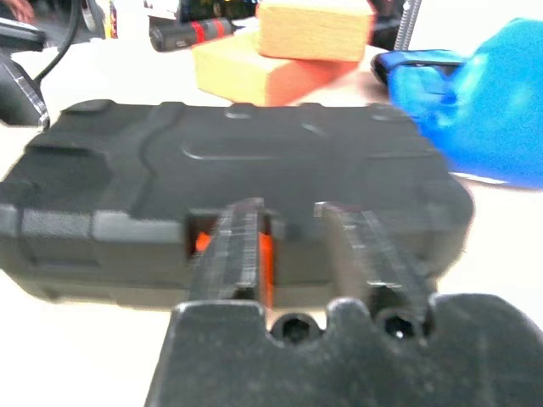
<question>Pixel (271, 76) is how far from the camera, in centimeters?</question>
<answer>About 31.5 centimeters.</answer>
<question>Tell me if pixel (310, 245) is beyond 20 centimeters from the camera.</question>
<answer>no</answer>
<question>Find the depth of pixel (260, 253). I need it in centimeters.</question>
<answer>7.4 centimeters.</answer>
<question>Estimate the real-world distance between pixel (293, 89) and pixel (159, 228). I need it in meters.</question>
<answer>Roughly 0.271 meters.</answer>
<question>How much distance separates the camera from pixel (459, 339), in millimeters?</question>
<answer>Close to 49 millimeters.</answer>
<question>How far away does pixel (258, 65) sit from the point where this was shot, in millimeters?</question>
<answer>Somewhere near 308 millimeters.</answer>
